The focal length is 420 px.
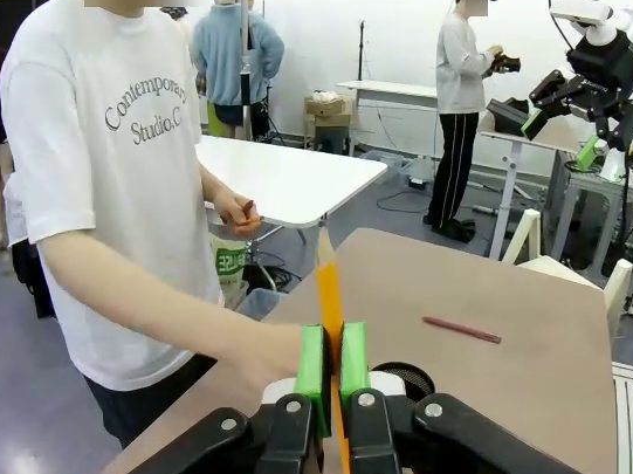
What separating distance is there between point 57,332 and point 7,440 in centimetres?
75.1

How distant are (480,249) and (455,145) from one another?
0.74 metres

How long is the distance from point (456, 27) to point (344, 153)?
2.18 m

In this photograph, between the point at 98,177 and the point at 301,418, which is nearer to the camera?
the point at 301,418

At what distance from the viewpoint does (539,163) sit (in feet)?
12.18

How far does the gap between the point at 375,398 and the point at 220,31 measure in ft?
9.40

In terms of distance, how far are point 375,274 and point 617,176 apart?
1.85m

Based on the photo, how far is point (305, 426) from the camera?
9.9cm

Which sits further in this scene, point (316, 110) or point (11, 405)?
point (316, 110)

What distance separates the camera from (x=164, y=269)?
62.2 centimetres

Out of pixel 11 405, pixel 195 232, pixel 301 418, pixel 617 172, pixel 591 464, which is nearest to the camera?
pixel 301 418

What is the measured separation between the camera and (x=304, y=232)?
3057mm

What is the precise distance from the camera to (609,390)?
0.54m

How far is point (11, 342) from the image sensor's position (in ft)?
6.13

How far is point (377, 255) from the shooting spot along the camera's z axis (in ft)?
2.98

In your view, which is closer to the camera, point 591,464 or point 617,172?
point 591,464

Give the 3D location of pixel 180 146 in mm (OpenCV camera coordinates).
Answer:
(-204, -135, 607)

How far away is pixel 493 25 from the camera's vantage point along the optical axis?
10.770 feet

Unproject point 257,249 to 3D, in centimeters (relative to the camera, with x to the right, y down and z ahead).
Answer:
(-39.1, 8.6, 281.6)

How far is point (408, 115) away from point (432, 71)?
1.658 feet

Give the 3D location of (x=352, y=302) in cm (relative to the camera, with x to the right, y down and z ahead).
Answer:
(6.5, 11.9, 76.1)

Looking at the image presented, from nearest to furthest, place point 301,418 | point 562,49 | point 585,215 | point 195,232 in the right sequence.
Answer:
point 301,418
point 195,232
point 585,215
point 562,49

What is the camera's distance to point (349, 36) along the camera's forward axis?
399.1 cm
